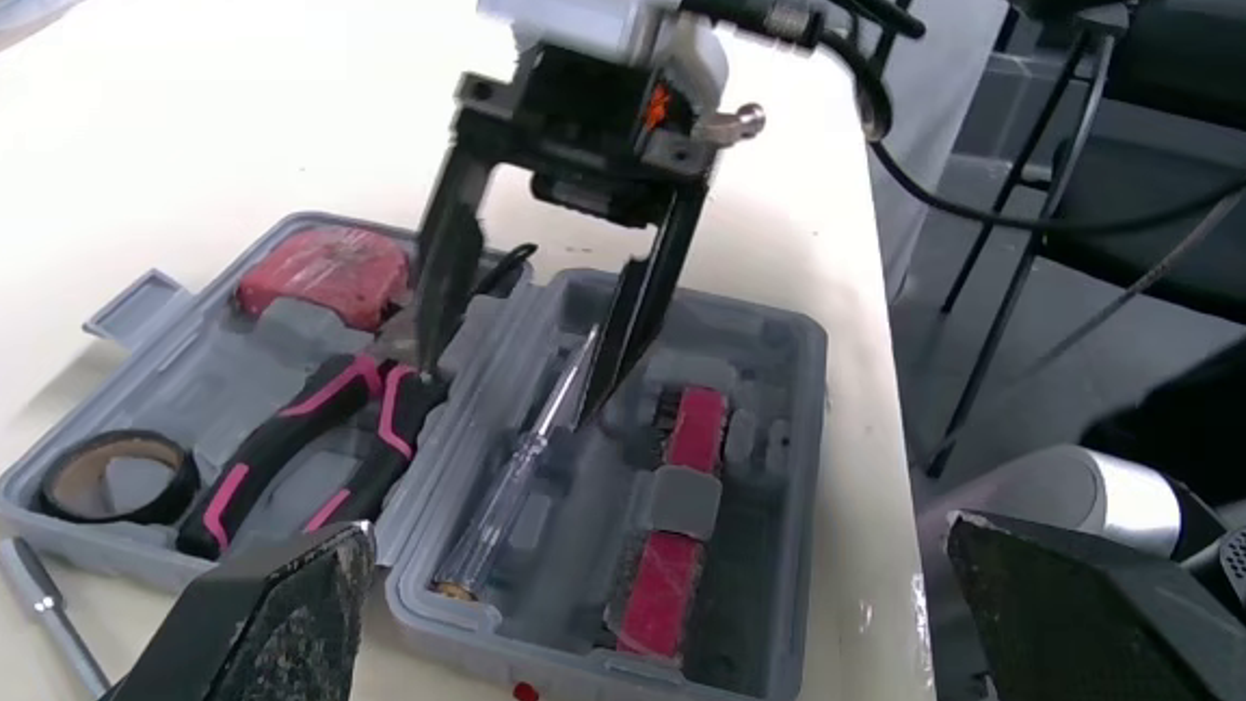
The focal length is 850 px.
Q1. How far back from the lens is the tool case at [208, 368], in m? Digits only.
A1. 0.311

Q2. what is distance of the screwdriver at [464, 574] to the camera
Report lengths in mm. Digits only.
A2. 245

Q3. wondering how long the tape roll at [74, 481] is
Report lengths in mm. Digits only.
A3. 47

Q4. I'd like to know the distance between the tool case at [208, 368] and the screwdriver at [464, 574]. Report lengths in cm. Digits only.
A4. 14.0

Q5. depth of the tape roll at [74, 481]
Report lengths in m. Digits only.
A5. 0.262

